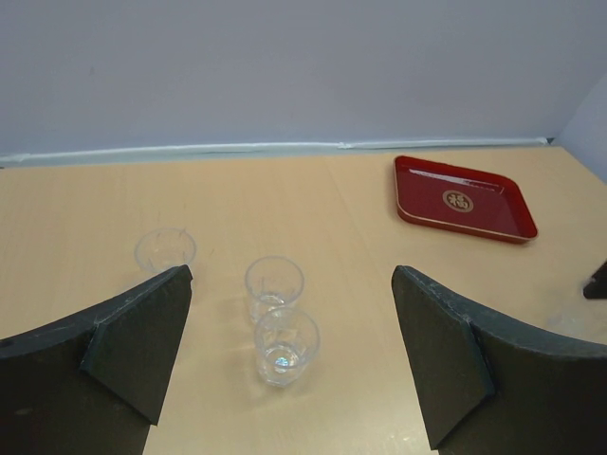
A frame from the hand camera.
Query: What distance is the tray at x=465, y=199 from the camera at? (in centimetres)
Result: roughly 65.3 centimetres
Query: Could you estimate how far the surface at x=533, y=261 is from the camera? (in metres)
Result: roughly 0.578 metres
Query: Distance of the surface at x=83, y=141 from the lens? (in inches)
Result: roughly 22.9 inches
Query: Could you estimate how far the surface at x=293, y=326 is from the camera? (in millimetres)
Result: roughly 430 millimetres
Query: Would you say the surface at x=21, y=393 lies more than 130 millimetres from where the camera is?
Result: no
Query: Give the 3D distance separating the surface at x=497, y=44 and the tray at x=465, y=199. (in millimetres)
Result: roughly 283 millimetres
